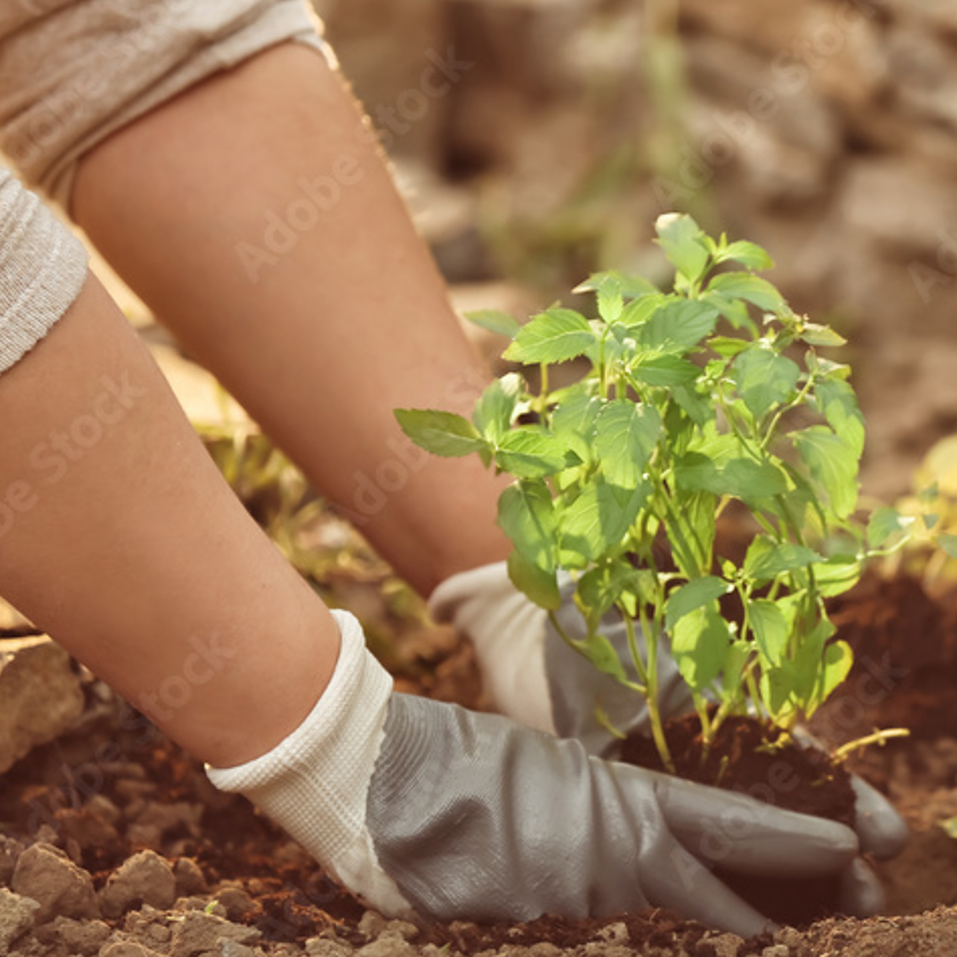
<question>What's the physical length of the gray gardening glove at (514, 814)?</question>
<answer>approx. 222 mm</answer>
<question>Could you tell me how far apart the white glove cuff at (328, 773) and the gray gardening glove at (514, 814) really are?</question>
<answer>approx. 63 mm</answer>
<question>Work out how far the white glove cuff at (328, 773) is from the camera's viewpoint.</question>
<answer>approx. 1014 mm</answer>
